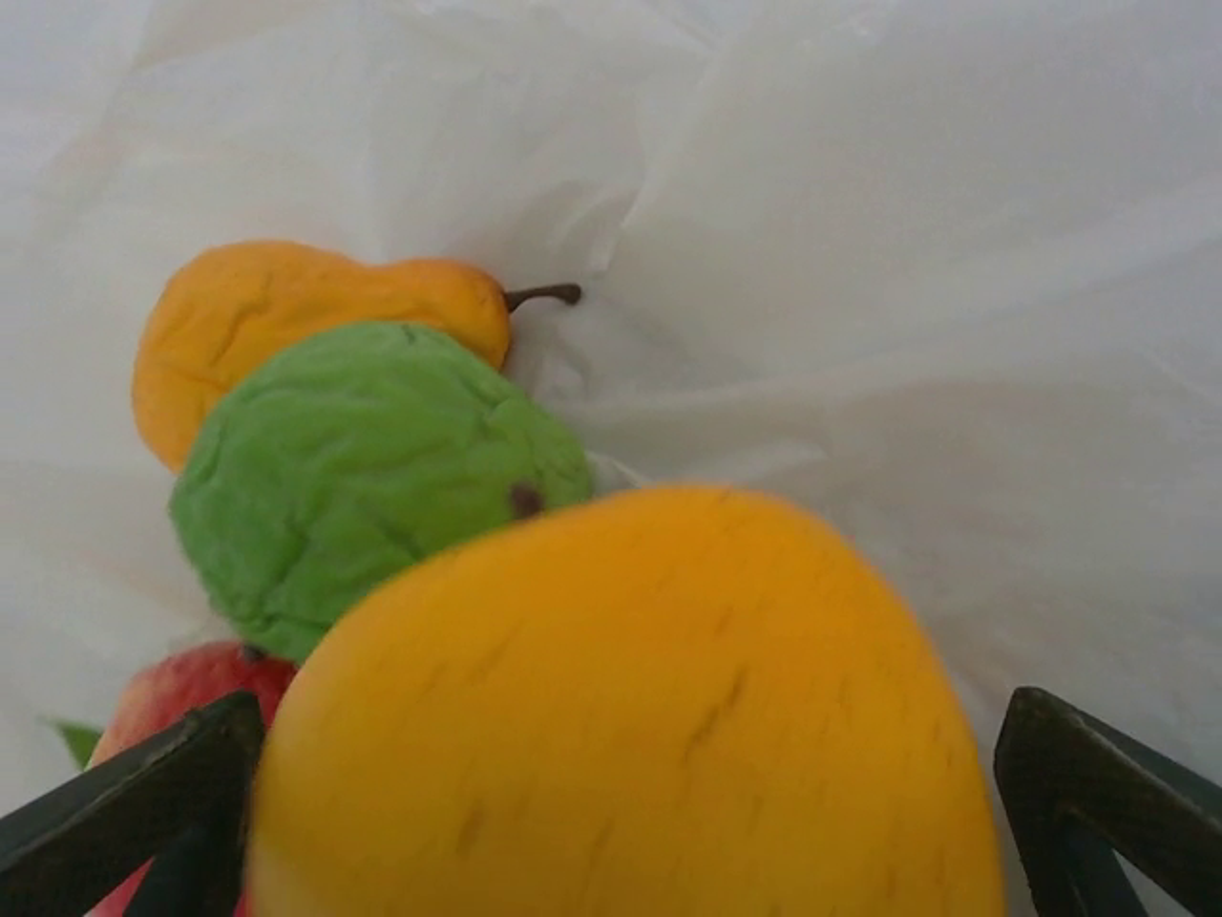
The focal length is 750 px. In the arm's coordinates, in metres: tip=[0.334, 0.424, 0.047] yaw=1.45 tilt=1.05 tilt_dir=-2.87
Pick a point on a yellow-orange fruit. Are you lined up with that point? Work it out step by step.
Yellow-orange fruit: pixel (631, 726)
Spot straight below the gripper: (634, 732)
Gap right in the image: about 0.014 m
Gap up in the image: about -0.002 m
Image right, in the arm's axes = (cos(yaw), sin(yaw)) = (cos(1.45), sin(1.45)) = (0.121, 0.993)
Image up, in the arm's axes = (-sin(yaw), cos(yaw)) = (-0.993, 0.121)
Move = gap right * image right + gap up * image up = 0.014 * (0.121, 0.993) + (-0.002) * (-0.993, 0.121) = (0.004, 0.014) m
Goal = tip + move = (0.334, 0.424) + (0.004, 0.014) = (0.338, 0.438) m
Distance to move = sqrt(0.004^2 + 0.014^2) = 0.015 m
Lined up (within 0.02 m)? 0.015 < 0.02, so yes
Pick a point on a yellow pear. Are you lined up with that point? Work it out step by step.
Yellow pear: pixel (289, 325)
Spot straight below the gripper: (634, 732)
Gap right in the image: about -0.057 m
Gap up in the image: about 0.072 m
Image right, in the arm's axes = (cos(yaw), sin(yaw)) = (cos(1.45), sin(1.45)) = (0.121, 0.993)
Image up, in the arm's axes = (-sin(yaw), cos(yaw)) = (-0.993, 0.121)
Move = gap right * image right + gap up * image up = -0.057 * (0.121, 0.993) + 0.072 * (-0.993, 0.121) = (-0.078, -0.048) m
Goal = tip + move = (0.334, 0.424) + (-0.078, -0.048) = (0.256, 0.376) m
Distance to move = sqrt((-0.078)^2 + (-0.048)^2) = 0.092 m
Lined up (within 0.02 m)? 0.092 >= 0.02, so no
